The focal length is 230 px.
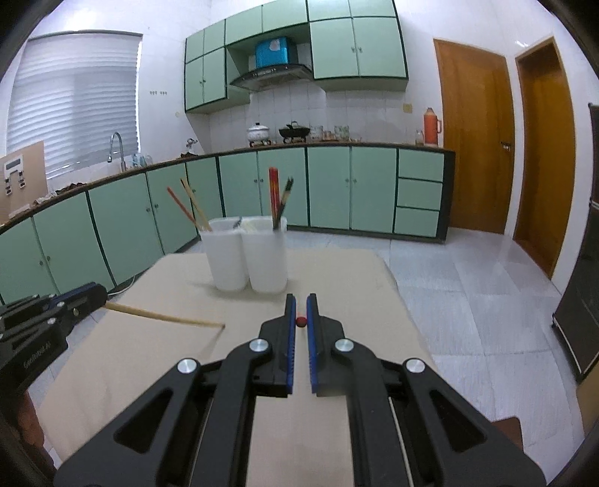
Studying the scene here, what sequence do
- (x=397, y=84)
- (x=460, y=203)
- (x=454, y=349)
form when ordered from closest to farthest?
1. (x=454, y=349)
2. (x=397, y=84)
3. (x=460, y=203)

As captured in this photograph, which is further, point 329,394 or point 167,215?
point 167,215

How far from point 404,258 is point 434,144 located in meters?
0.99

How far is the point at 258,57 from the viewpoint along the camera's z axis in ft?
5.61

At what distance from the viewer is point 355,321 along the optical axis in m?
0.33

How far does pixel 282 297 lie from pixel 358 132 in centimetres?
211.4

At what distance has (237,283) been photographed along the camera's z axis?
1.358 ft

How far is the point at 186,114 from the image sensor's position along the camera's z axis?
2.12 meters

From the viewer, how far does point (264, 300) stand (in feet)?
1.28

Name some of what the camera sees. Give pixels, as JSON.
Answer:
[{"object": "plain chopstick", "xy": [165, 317]}]

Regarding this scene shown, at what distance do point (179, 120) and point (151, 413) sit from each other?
9.236 feet

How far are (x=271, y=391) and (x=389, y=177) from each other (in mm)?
1797

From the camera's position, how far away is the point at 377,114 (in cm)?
188.4

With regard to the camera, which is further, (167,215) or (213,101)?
(213,101)

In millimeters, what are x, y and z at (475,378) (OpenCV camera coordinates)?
(695, 529, 595)

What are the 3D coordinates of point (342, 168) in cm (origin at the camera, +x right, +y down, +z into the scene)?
(33.2, -60.8, 172.6)

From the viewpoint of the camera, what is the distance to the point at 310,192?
6.266 feet

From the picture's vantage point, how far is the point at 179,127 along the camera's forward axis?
207.6 cm
